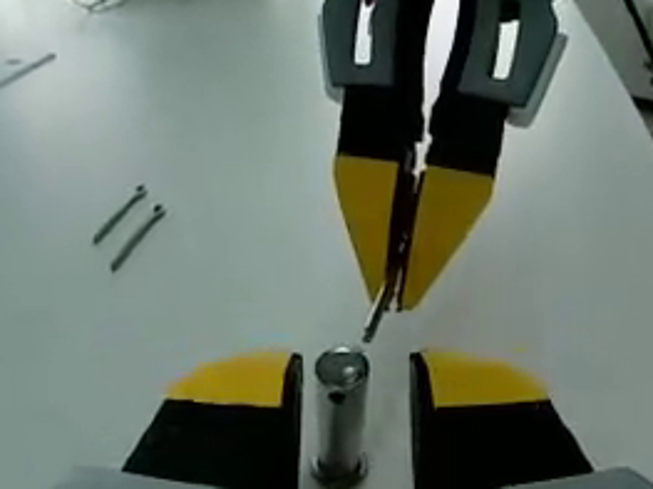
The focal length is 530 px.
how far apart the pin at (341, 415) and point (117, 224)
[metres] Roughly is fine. 0.19m
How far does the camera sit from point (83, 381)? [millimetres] 194mm
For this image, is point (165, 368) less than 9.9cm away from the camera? no
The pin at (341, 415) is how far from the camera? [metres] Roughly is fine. 0.14m
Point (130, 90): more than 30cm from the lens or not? yes
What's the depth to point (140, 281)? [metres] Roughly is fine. 0.24m
